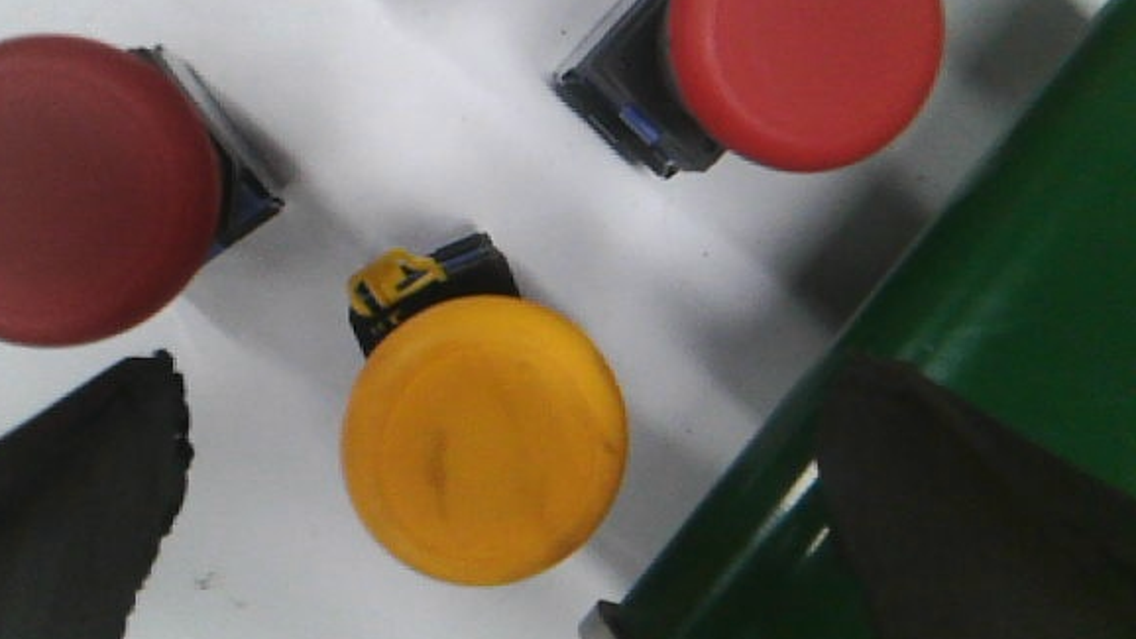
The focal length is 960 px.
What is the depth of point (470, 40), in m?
0.197
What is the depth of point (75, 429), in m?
0.088
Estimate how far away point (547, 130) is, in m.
0.200
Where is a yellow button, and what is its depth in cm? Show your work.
Pixel: (482, 435)
Endpoints: (346, 408), (625, 408)
Apparent span = 625 - 346 = 279 px
Real span ≈ 3.7 cm
Distance from the camera = focal length * real span / apparent span = 960 * 3.7 / 279 = 12.7 cm
